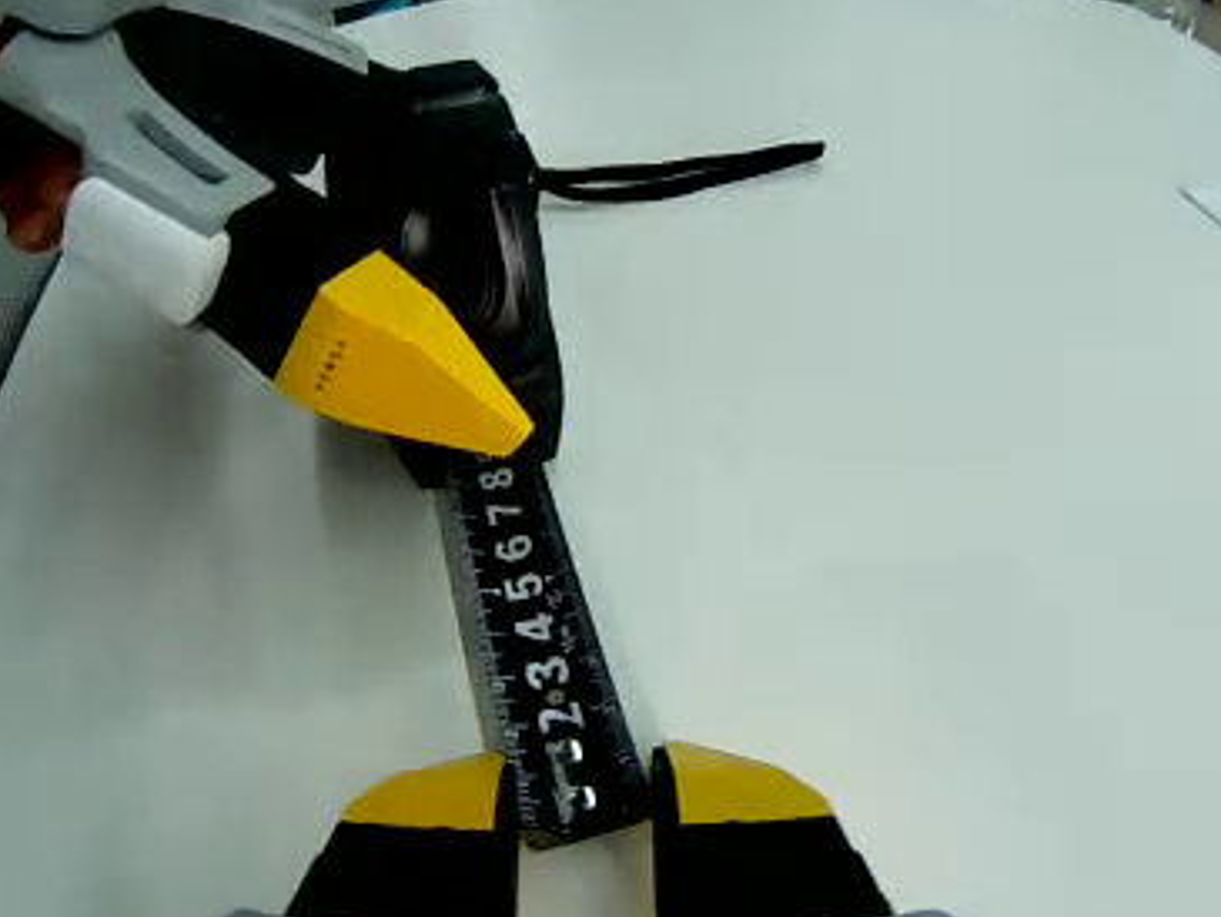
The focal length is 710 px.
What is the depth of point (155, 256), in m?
0.105
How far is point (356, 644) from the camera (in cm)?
14.4
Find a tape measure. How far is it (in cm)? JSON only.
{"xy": [550, 697], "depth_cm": 12.1}
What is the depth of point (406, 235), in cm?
13.2
